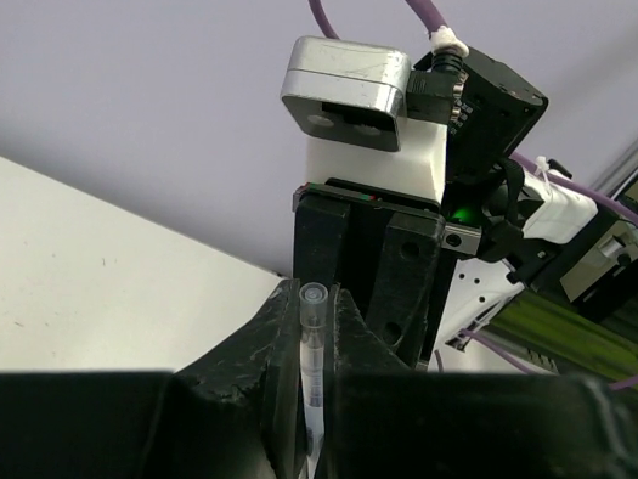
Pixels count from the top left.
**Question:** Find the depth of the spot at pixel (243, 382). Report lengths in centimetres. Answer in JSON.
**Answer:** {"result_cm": 7.4}

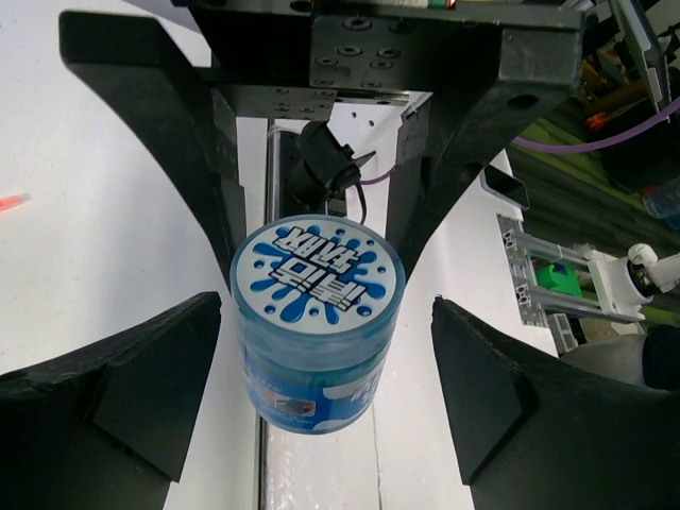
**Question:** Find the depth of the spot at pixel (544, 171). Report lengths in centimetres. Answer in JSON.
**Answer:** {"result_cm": 302.7}

